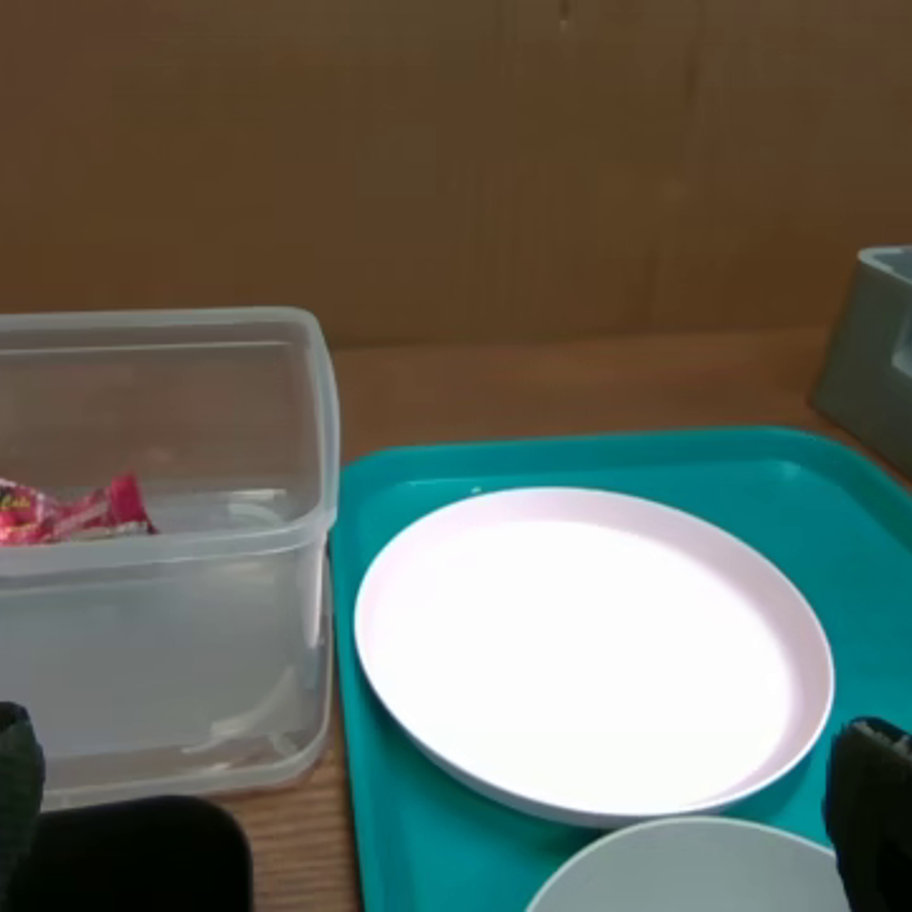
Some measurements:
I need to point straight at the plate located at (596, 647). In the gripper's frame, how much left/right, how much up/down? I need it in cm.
right by 6.5cm; down by 14.7cm

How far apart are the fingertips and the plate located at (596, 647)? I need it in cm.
25.7cm

